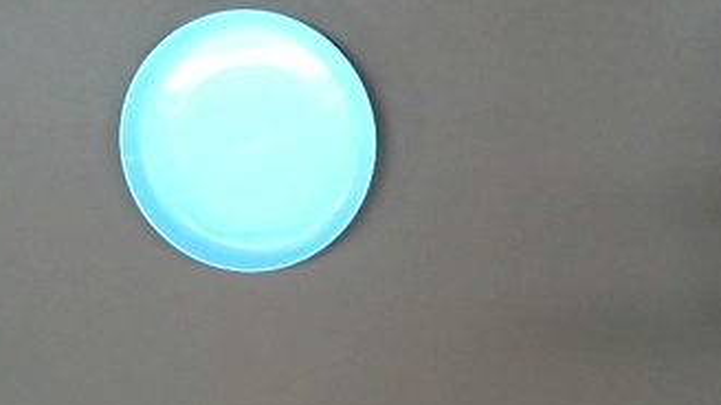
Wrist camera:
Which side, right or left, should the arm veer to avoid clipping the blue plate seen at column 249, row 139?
right
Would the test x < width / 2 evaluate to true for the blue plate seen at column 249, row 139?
yes
